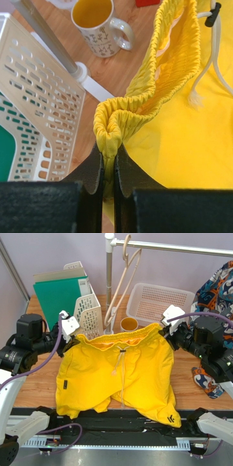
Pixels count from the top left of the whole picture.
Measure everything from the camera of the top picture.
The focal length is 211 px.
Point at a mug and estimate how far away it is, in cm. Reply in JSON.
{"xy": [101, 39], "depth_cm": 43.3}
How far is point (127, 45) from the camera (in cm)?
47.3
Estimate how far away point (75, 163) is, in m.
0.474
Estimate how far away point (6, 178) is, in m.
0.461
